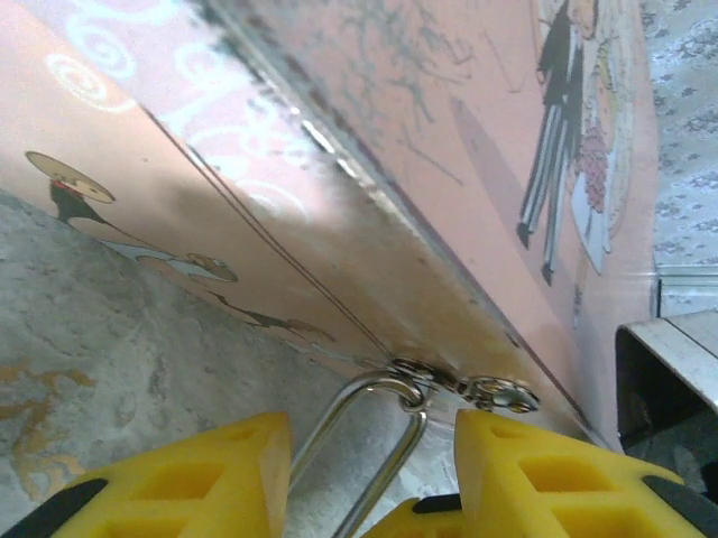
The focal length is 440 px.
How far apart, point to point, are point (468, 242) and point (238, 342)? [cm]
9
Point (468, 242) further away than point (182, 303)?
no
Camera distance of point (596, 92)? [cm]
12
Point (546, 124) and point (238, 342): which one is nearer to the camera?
point (546, 124)
